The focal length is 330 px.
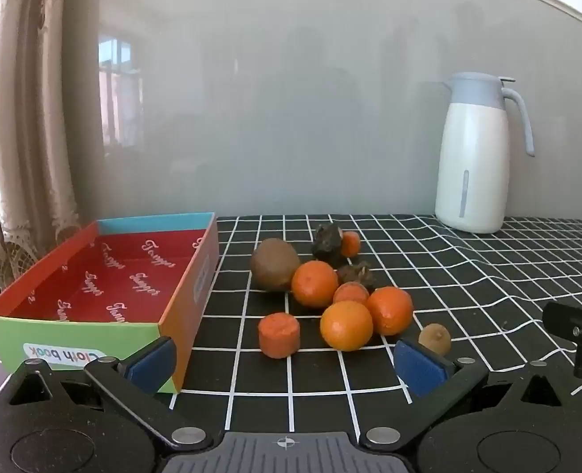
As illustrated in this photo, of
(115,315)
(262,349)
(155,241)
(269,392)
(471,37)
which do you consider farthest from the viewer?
(471,37)

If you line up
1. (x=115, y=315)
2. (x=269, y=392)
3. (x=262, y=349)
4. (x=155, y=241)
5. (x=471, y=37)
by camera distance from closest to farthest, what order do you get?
(x=269, y=392)
(x=262, y=349)
(x=115, y=315)
(x=155, y=241)
(x=471, y=37)

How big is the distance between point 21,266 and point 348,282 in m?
0.58

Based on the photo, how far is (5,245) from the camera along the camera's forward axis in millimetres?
453

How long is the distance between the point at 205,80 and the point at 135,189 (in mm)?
245

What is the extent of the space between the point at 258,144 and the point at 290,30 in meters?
0.22

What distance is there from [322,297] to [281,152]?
356 millimetres

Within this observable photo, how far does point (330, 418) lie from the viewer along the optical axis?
0.18 m

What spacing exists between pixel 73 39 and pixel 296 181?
0.57m

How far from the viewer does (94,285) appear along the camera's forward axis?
0.33 meters

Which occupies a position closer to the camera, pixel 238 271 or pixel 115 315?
pixel 115 315

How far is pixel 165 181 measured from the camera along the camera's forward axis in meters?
0.59

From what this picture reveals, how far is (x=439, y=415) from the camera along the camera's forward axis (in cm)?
6.3

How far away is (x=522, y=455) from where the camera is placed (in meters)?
0.04

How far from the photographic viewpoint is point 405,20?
49.4cm

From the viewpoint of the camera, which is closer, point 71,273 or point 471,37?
point 71,273

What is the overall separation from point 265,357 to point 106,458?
19.7cm

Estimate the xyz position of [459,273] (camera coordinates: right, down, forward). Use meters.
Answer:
(0.201, 0.041, 0.359)

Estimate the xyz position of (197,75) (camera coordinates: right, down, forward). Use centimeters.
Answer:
(-16.6, -29.2, 53.1)

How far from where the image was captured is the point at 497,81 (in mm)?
413

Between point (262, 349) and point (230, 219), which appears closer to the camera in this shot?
point (262, 349)

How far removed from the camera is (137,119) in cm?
55.2

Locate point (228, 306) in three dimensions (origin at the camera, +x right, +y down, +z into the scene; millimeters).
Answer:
(-58, 65, 302)
